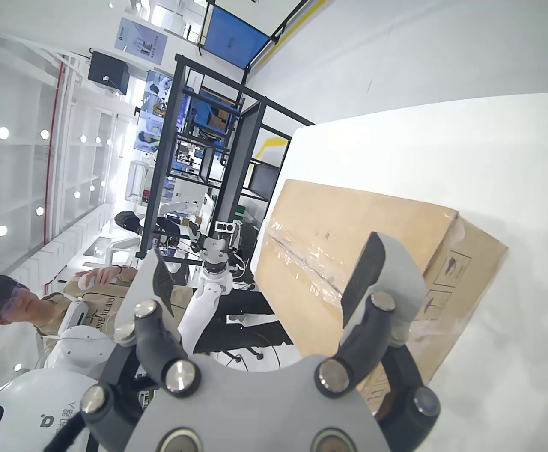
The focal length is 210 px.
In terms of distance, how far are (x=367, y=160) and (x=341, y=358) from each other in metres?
0.48

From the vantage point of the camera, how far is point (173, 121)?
0.80 meters

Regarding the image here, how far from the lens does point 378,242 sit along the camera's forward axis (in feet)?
0.30

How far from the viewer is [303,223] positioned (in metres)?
0.35

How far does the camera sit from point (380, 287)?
0.254 ft

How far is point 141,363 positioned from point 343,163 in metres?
0.56

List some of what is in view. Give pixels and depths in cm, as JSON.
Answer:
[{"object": "tape", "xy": [295, 252], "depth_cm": 35.5}, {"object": "tabletop", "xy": [428, 141], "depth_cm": 34.5}, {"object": "box", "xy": [342, 231], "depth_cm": 27.1}]

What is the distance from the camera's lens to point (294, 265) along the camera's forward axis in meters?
0.35

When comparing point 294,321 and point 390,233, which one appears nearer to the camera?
point 390,233

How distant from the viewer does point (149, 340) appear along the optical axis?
0.07 meters

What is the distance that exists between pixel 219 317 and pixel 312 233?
96.4 cm

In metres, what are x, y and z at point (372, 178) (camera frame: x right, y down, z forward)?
(0.220, -0.094, 0.437)

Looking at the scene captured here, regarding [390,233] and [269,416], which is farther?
[390,233]

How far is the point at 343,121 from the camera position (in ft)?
1.84

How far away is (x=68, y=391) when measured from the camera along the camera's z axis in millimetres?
320

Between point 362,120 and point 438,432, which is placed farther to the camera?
point 362,120

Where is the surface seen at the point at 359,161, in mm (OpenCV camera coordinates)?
(211, -144, 479)

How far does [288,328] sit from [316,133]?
0.59 metres
